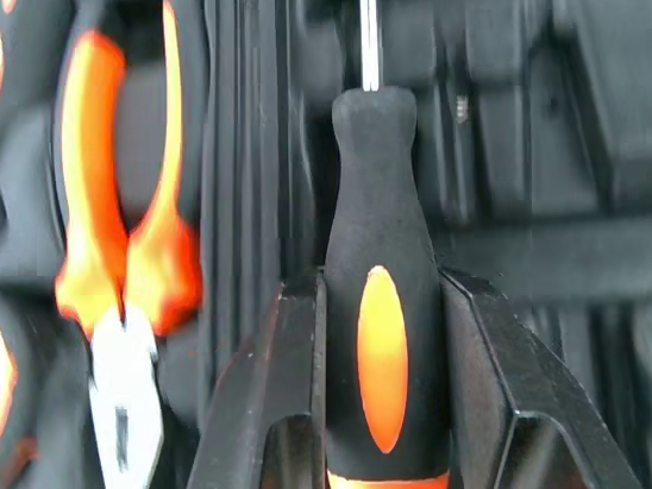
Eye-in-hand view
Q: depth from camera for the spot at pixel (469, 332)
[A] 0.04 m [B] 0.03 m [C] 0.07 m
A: C
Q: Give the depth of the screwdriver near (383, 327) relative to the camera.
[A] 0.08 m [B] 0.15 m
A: A
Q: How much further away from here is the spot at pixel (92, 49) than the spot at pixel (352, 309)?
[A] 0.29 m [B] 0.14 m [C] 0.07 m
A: C
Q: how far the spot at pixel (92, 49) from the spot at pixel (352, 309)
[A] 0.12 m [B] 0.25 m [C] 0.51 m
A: A
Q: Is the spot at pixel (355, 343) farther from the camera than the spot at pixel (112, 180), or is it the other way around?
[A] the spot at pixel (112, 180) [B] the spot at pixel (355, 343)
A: A
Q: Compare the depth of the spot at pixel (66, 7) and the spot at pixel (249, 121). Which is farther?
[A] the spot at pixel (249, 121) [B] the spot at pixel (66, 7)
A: B
